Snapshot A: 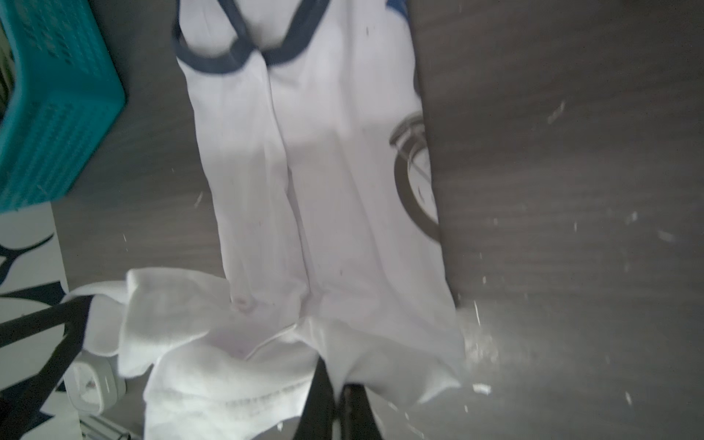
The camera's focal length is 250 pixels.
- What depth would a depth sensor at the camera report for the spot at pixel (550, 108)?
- 15.3 centimetres
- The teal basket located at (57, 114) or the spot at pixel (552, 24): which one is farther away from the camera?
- the teal basket located at (57, 114)
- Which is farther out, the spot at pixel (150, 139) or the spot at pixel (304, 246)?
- the spot at pixel (150, 139)
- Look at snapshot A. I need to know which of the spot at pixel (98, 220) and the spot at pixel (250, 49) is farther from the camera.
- the spot at pixel (98, 220)
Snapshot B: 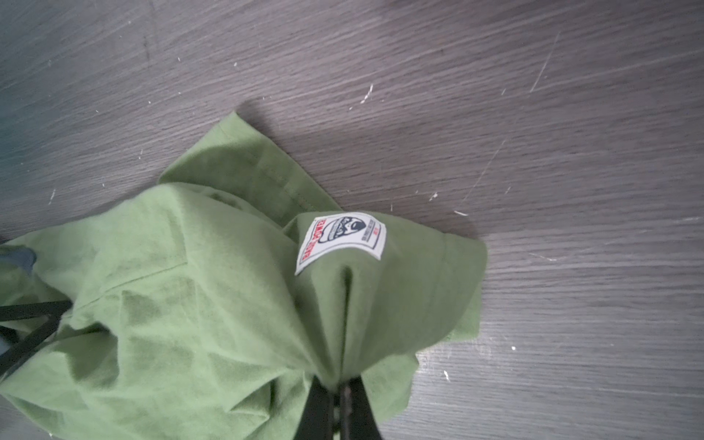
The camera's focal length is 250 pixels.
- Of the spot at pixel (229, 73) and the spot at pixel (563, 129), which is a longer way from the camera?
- the spot at pixel (229, 73)
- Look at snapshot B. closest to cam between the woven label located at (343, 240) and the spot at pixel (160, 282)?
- the woven label located at (343, 240)
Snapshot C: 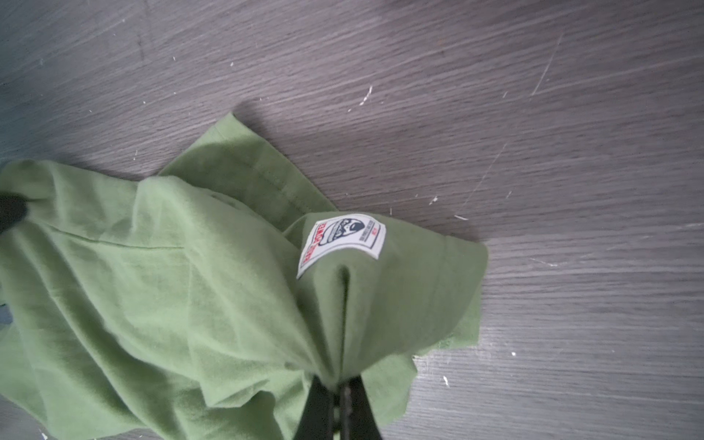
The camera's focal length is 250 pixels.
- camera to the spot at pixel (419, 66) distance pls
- 13.9 centimetres
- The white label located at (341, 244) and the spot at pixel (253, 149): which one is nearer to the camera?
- the white label located at (341, 244)
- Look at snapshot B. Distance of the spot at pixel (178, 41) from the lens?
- 19.1 centimetres
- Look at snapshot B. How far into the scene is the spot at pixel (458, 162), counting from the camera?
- 14.2 centimetres
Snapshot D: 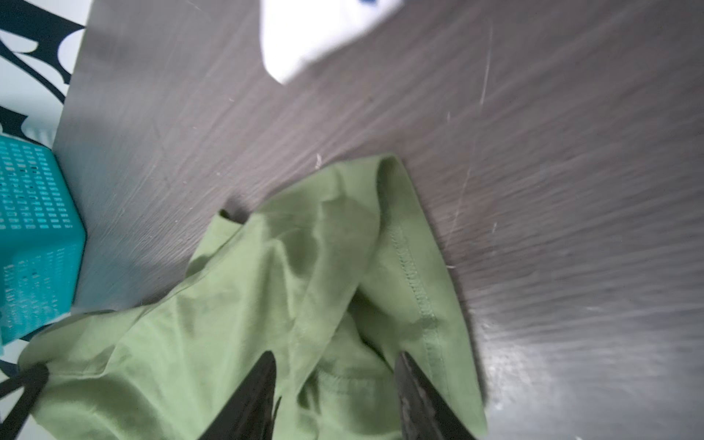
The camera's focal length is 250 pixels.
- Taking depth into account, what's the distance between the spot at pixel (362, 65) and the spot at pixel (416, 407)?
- 14.1 centimetres
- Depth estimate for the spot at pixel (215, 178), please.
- 21.0 centimetres
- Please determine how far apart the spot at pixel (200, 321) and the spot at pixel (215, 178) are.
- 10.8 centimetres
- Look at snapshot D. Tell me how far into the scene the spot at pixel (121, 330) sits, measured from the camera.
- 25.6 centimetres
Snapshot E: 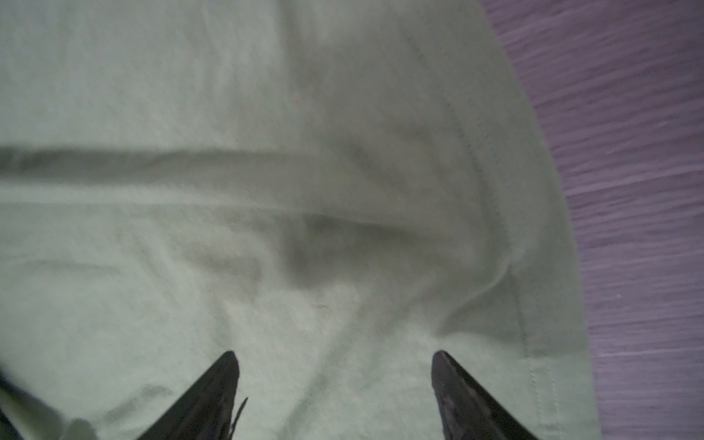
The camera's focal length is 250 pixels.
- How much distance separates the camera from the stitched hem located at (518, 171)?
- 9.1 centimetres
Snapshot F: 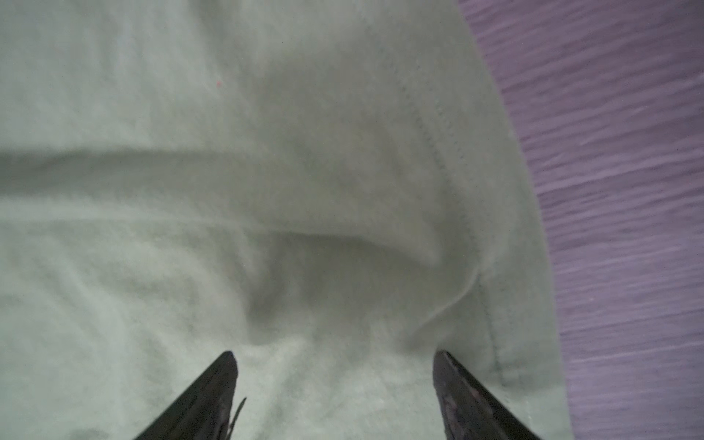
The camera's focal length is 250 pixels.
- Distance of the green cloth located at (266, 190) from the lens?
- 8.6 centimetres
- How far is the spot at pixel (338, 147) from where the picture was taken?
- 8.1 centimetres
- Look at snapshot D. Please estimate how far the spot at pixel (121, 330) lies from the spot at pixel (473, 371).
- 32.5 centimetres
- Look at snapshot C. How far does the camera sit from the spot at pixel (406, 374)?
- 15.5 centimetres
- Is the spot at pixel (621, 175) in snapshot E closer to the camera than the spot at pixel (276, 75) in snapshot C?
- yes
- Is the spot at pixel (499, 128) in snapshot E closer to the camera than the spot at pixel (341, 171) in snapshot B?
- yes
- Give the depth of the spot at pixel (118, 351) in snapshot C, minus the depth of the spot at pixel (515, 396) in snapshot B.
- 6.4 centimetres
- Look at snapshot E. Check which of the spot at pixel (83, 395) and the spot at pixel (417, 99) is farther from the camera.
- the spot at pixel (83, 395)
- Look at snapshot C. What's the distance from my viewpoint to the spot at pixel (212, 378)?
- 15.8 centimetres
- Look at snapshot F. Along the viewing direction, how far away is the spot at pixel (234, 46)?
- 7.4 centimetres
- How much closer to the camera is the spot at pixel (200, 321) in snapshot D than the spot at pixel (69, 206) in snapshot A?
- 26.4 centimetres
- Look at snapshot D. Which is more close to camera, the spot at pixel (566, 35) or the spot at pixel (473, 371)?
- the spot at pixel (566, 35)
